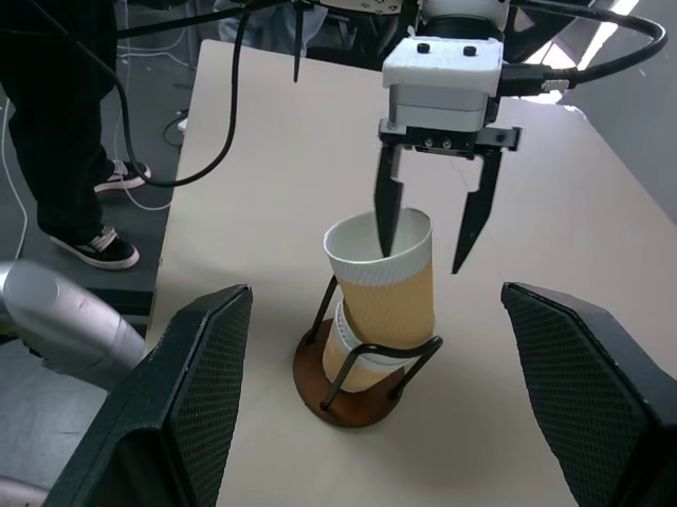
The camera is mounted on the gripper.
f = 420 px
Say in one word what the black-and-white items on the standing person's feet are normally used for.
Walking
which one closer to camera, the surface at (98, 302) or the surface at (562, 396)?
the surface at (562, 396)
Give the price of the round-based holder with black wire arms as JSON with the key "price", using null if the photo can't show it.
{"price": null}
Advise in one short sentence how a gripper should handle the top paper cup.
Grip it gently by its sides so the thin paper doesn't get crushed.
